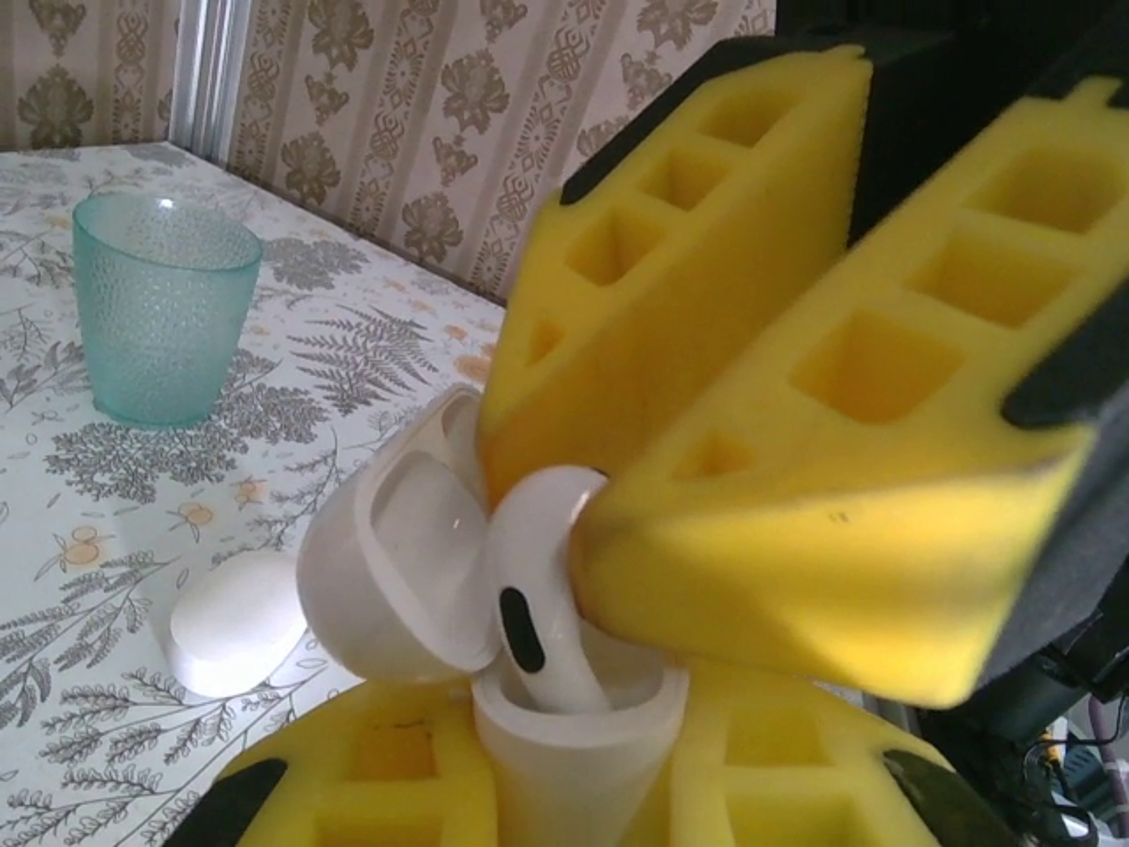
> i need the depth for the open white case at (583, 738)
Give it in cm.
~5.8 centimetres
> Of the two, the teal cup at (168, 306) and the lid at (385, 569), which one is farther back?
the teal cup
> What's the z-distance of the white earbud at (531, 592) from the camera (cm)?
~6.1 centimetres
